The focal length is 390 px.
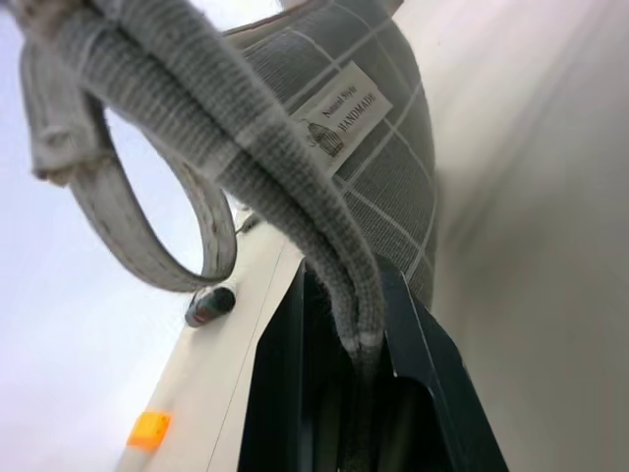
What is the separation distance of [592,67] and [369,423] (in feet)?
0.69

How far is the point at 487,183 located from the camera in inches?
7.95

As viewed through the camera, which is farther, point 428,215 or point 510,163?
point 510,163

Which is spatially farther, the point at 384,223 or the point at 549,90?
the point at 549,90

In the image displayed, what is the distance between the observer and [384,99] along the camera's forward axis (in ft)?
0.46

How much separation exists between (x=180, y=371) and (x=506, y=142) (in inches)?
20.52

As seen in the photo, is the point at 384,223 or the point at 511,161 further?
the point at 511,161

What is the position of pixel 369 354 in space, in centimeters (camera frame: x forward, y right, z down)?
(6.0, 0.9, 1.8)

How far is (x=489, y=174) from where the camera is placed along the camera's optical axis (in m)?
0.21

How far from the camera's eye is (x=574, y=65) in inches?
7.84

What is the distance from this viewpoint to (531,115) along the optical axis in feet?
0.68

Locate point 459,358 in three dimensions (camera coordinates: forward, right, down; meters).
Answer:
(0.062, 0.024, 0.020)

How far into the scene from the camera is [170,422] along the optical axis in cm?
47.6

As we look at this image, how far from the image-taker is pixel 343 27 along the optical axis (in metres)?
0.14

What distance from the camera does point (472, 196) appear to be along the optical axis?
20.8 centimetres

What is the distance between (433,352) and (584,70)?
202 millimetres

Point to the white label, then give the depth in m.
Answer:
(340, 115), 0.125 m

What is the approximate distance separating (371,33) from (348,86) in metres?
0.03
